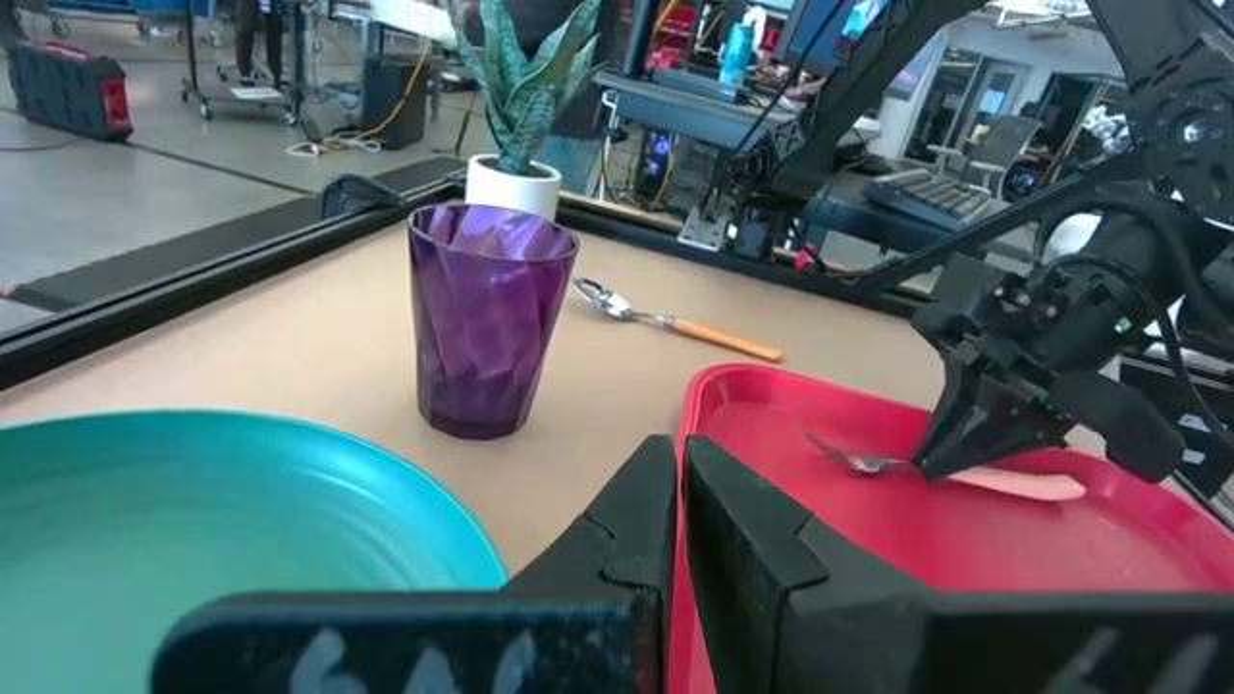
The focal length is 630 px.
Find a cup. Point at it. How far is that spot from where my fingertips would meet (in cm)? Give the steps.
Where the fingertips would meet: pixel (680, 462), depth ≈ 11.0 cm
Cup: pixel (494, 311), depth ≈ 33.0 cm
Ahead = object depth - fingertip depth = 33.0 - 11.0 = 22.0 cm
Right of the fingertips ≈ -7.8 cm
Down from the fingertips ≈ -4.1 cm
Total distance = sqrt(ahead^2 + right^2 + down^2) = sqrt(22.0^2 + (-7.8)^2 + (-4.1)^2) = 23.7 cm
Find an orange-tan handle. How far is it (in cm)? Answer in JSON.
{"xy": [683, 326], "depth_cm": 55.9}
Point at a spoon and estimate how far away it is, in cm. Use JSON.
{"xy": [598, 295], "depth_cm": 57.3}
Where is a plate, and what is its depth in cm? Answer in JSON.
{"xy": [174, 509], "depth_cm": 26.2}
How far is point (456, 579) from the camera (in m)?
0.257
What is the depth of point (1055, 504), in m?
0.437
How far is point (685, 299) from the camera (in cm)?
63.3
